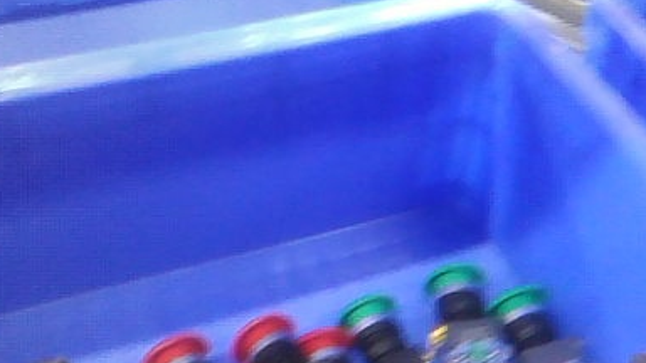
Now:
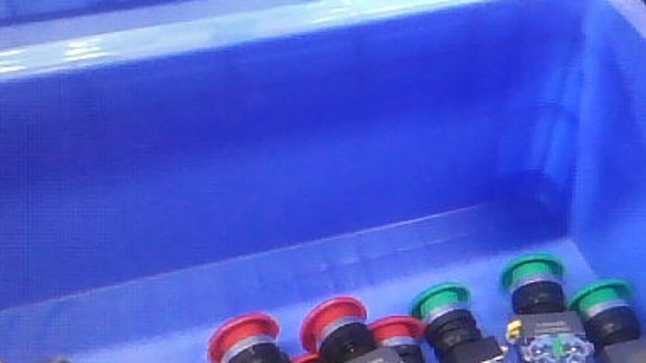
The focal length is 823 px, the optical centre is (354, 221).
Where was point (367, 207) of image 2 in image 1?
[295, 219]
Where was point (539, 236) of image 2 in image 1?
[460, 241]
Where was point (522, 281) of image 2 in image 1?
[443, 290]
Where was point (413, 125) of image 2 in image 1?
[336, 141]
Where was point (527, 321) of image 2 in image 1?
[450, 328]
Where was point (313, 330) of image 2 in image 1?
[244, 346]
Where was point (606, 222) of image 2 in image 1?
[521, 230]
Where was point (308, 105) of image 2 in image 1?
[233, 126]
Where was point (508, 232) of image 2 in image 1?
[431, 239]
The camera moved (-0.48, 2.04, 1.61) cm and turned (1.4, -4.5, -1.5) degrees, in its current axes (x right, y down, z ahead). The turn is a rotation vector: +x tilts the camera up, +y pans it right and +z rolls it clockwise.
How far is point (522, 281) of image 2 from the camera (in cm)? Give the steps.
In image 1: (443, 290)
Lens distortion: small
Corrected for the turn = (443, 290) rotated by (-1.4, 4.5, 1.5) degrees = (507, 314)
Disparity in y = 314 − 281 = 33 px
Pixels from centre = 314 − 221 = 93 px
Depth = (focal length × move down − pixels from centre × move ahead) ÷ disparity = (823 × 2.04 − 93 × 1.61) ÷ 33 = (1678.92 − 149.73) ÷ 33 = 1529.19 ÷ 33 = 46.3 cm
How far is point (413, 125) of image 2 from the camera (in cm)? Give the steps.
In image 1: (336, 141)
Lens distortion: small
Corrected for the turn = (336, 141) rotated by (-1.4, 4.5, 1.5) degrees = (402, 162)
Disparity in y = 162 − 125 = 37 px
Pixels from centre = 162 − 221 = -59 px
Depth = (focal length × move down − pixels from centre × move ahead) ÷ disparity = (823 × 2.04 − (-59) × 1.61) ÷ 37 = (1678.92 − (-94.99)) ÷ 37 = 1773.91 ÷ 37 = 47.9 cm
